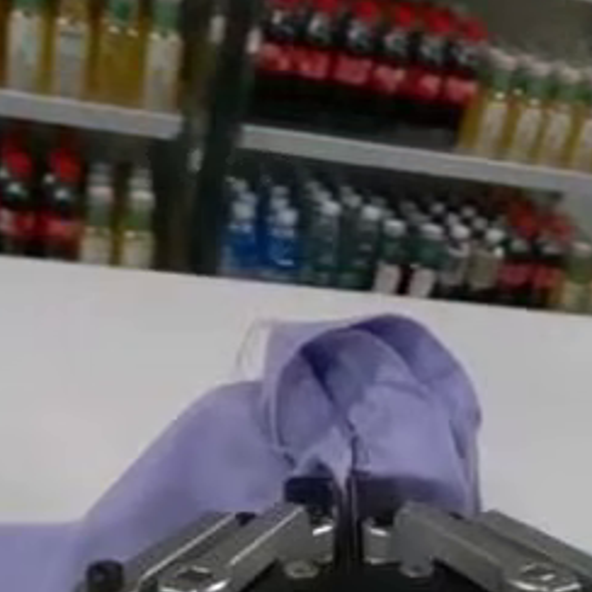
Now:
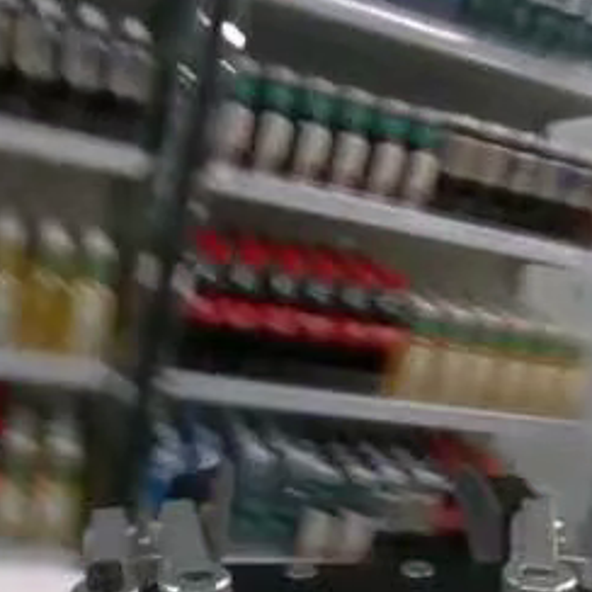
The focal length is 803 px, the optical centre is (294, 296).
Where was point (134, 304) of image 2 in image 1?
[205, 54]
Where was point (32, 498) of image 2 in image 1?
[115, 247]
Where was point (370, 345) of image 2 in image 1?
[444, 99]
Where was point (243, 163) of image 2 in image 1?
out of view
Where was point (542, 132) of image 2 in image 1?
out of view
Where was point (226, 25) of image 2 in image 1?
out of view
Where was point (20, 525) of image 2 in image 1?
hidden
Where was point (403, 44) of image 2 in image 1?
out of view
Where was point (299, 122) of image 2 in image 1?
out of view
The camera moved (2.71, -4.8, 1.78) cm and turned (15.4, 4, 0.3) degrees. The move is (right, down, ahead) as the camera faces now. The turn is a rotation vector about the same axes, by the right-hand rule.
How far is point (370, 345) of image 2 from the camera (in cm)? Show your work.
Same point in image 1: (444, 99)
Lens distortion: small
Without the rotation = (444, 99) rotated by (-15.4, -4, -0.3) degrees = (382, 319)
Disparity in y = 319 - 345 = -26 px
Pixels from centre = 319 - 296 = 23 px
Depth = (focal length * move down - pixels from centre * move ahead) / disparity = (803 * (-4.8) - 23 * 1.78) / (-26) = (-3854.4 - 40.94) / (-26) = -3895.34 / (-26) = 149.8 cm
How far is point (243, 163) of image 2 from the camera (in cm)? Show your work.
Same point in image 1: out of view, so can't triangulate
Estimated depth: about 140.2 cm
